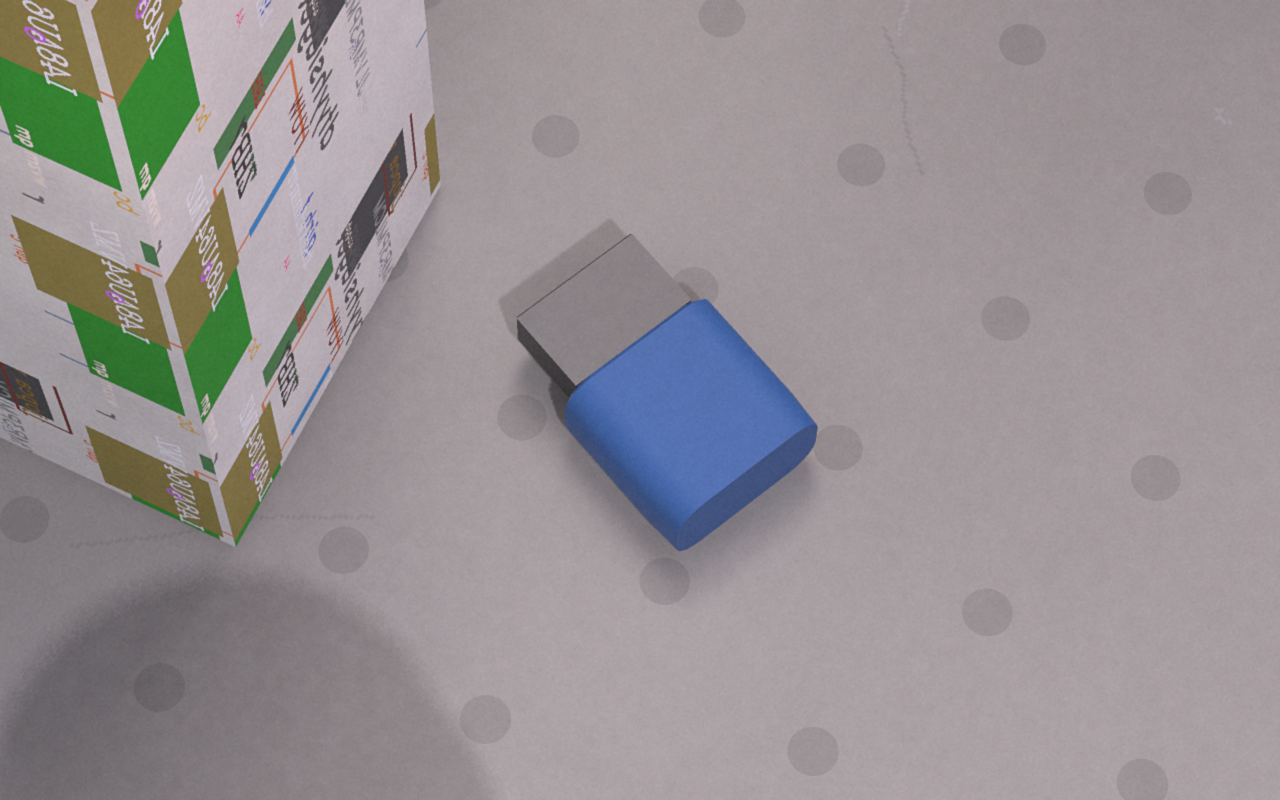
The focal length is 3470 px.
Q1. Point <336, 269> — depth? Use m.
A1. 0.484m.

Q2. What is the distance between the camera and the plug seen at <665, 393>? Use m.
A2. 0.491m.

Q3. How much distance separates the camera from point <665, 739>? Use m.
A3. 0.486m.

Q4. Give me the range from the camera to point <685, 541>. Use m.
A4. 0.493m.

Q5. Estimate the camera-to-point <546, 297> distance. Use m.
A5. 0.498m.

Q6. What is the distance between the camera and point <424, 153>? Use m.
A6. 0.502m.

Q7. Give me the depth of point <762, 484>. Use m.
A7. 0.497m.

